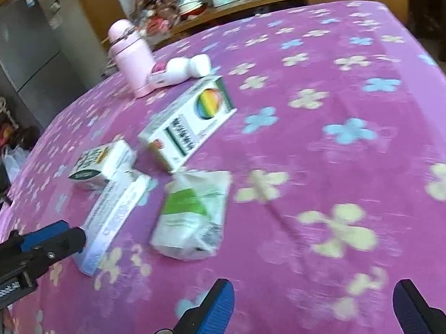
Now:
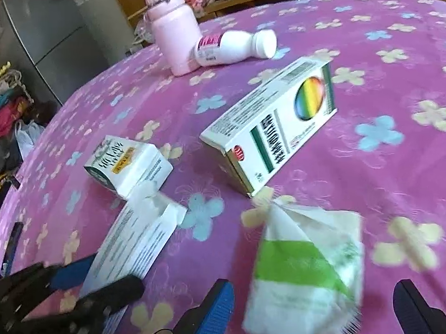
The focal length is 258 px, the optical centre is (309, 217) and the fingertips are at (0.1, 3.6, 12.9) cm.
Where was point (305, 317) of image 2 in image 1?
[181, 230]
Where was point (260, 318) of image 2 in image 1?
[159, 235]
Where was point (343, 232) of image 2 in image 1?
[213, 182]
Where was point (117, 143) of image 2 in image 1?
[95, 150]
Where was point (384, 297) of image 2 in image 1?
[236, 220]
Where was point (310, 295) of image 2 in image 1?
[185, 217]
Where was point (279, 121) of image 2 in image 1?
[186, 121]
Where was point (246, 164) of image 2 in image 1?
[165, 151]
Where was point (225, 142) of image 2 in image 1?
[148, 137]
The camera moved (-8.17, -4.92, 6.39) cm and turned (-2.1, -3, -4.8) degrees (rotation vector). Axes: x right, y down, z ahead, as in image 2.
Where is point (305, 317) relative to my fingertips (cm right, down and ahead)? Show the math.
Same point in image 1: (181, 230)
Lens distortion: too large to triangulate
Depth ≈ 11.1 cm
Right of the camera ≈ -0.2 cm
Down from the camera ≈ 4.6 cm
Offset = (right, down, depth) - fingertips = (-0.2, 4.6, 11.1) - (0.1, 3.6, 12.9) = (-0.3, 1.0, -1.8) cm
Between the fingers? yes
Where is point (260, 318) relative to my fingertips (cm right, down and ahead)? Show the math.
Same point in image 1: (159, 235)
Lens distortion: significant, but it mostly cancels in the depth
With the camera's turn undone = (159, 235) rotated by (2.1, 3, 4.8) degrees = (176, 213)
Shift in y = 213 - 318 = -105 px
Pixels from centre = 213 - 217 = -4 px
Depth = (focal length × move down - pixels from centre × move ahead) / shift = (258 × (-4.92) - (-4) × 6.39) / (-105) = (-1269.36 - (-25.56)) / (-105) = -1243.8 / (-105) = 11.8 cm
Right of the camera ≈ -2.4 cm
Down from the camera ≈ 5.0 cm
Offset = (right, down, depth) - fingertips = (-2.4, 5.0, 11.8) - (0.1, 3.6, 12.9) = (-2.5, 1.4, -1.1) cm
Between the fingers? maybe
